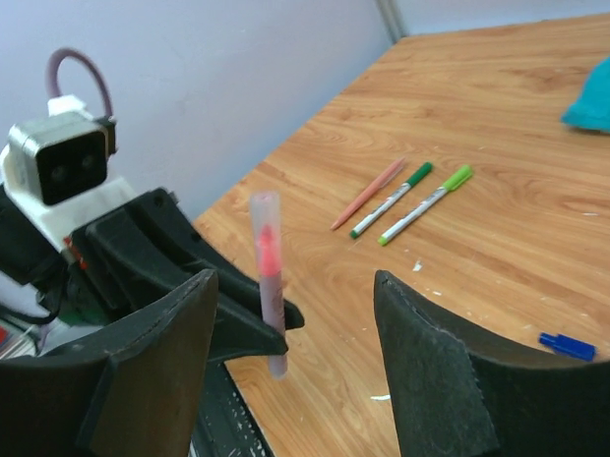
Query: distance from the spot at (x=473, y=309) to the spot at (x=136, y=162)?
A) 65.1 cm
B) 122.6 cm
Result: A)
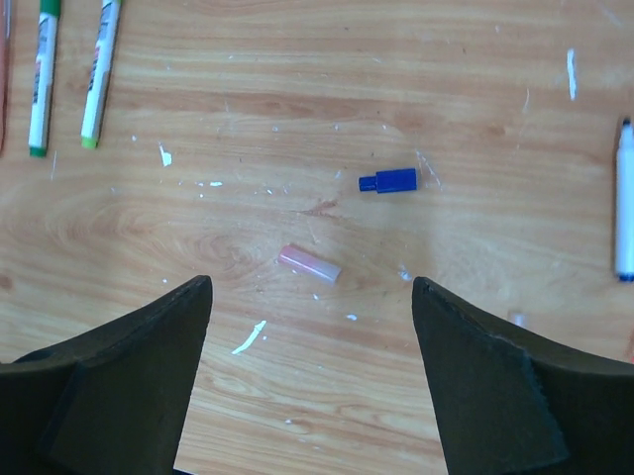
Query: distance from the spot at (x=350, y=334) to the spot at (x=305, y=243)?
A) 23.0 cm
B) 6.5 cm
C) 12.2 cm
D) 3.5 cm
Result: B)
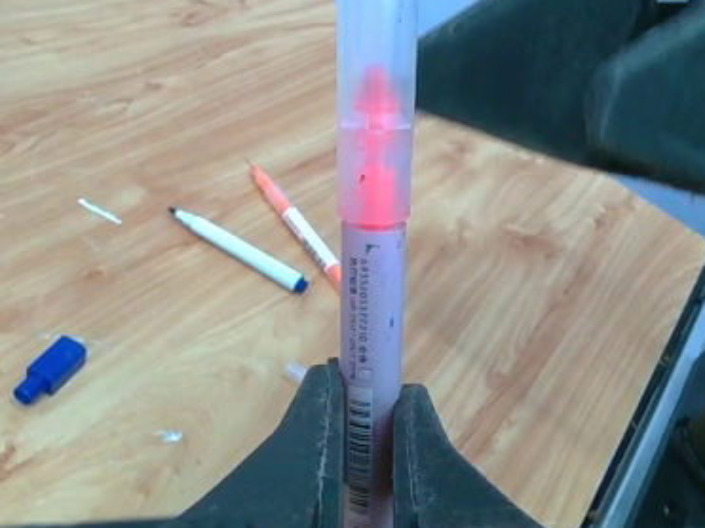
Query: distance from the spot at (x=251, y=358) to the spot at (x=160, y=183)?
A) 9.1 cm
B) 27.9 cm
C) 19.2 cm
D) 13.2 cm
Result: D)
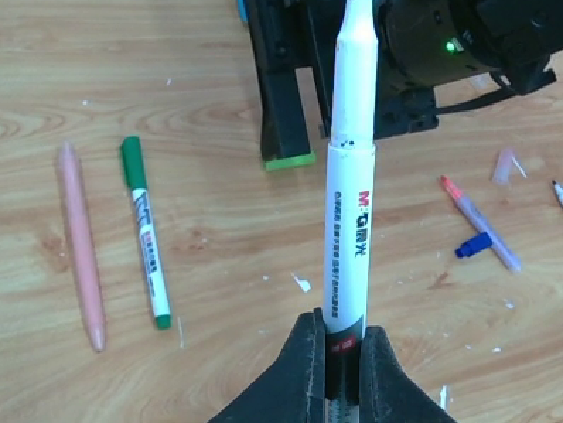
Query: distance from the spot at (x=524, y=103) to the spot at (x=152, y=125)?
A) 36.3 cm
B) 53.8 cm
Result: A)
